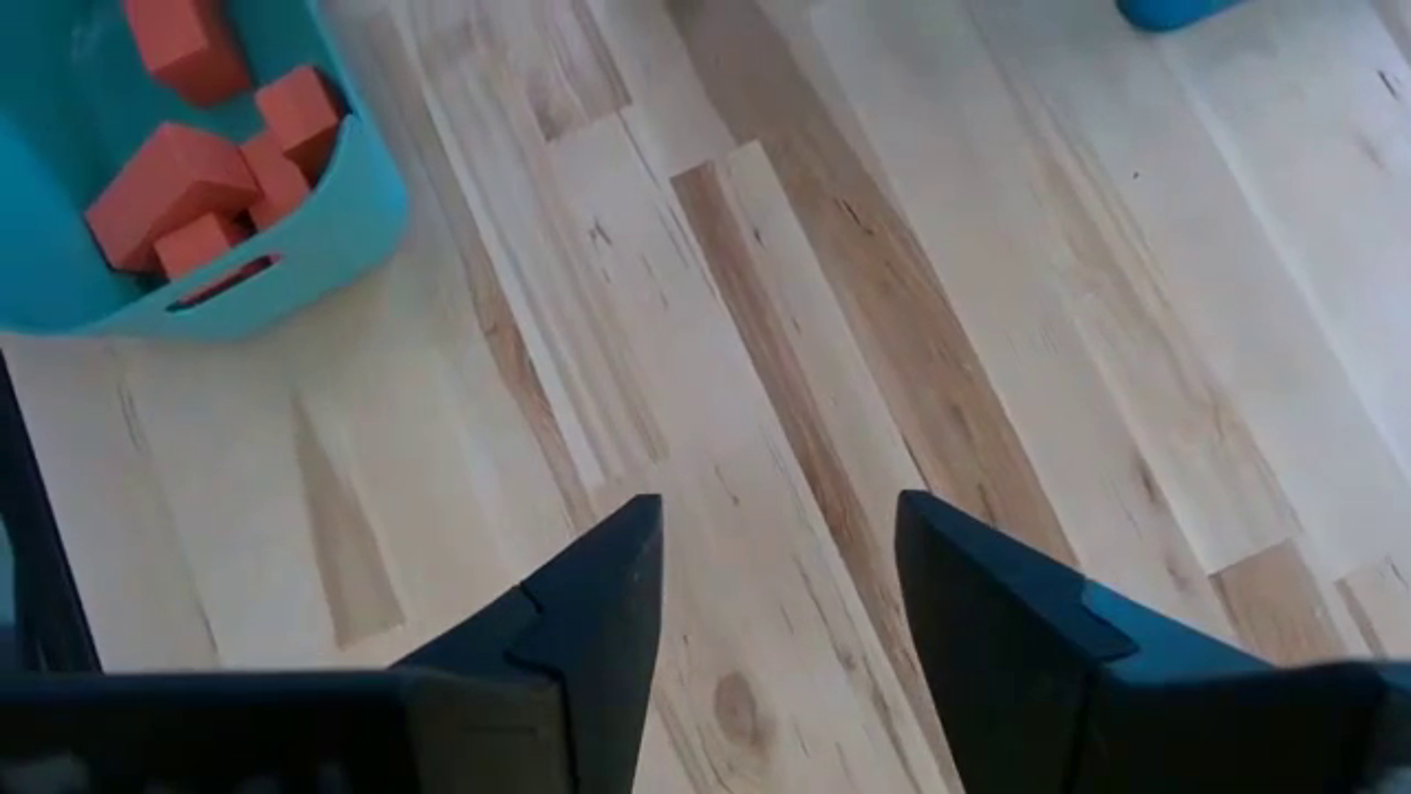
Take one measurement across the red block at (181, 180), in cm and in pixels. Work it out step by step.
Physical span ≈ 6.8 cm
Opposite edges: (95, 238), (233, 146)
Apparent span = √((233 - 95)² + (238 - 146)²) = 166 px
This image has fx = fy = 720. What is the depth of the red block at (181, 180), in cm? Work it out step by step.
Distance from the camera = focal length × physical span / apparent span = 720 × 6.8 / 166 = 29.5 cm
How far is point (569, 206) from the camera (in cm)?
32.4
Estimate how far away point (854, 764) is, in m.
0.291
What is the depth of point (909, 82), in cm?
32.1
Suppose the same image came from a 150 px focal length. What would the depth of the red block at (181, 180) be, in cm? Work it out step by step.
Distance from the camera = focal length × physical span / apparent span = 150 × 6.8 / 166 = 6.1 cm
